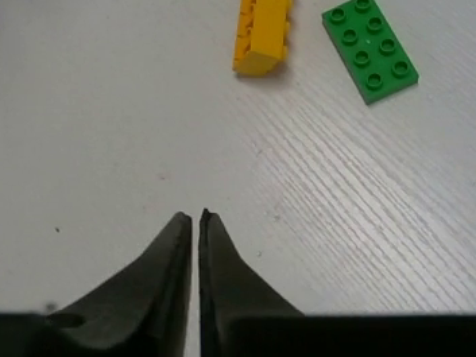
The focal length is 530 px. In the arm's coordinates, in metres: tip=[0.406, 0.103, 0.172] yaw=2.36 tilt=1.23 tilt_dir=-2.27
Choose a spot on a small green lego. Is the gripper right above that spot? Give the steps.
Small green lego: at (382, 70)
Spot straight below the gripper: (271, 285)
Error right in the picture ≈ 0.068 m
Error up in the picture ≈ 0.117 m
Picture right, in the arm's axes = (cos(yaw), sin(yaw)) = (cos(2.36), sin(2.36)) = (-0.710, 0.704)
Picture up, in the arm's axes = (-sin(yaw), cos(yaw)) = (-0.704, -0.710)
Move = error right * picture right + error up * picture up = 0.068 * (-0.710, 0.704) + 0.117 * (-0.704, -0.710) = (-0.131, -0.035) m
Goal = tip + move = (0.406, 0.103) + (-0.131, -0.035) = (0.275, 0.068) m
Distance to move = sqrt((-0.131)^2 + (-0.035)^2) = 0.136 m
Lined up (within 0.02 m)? 0.136 >= 0.02, so no
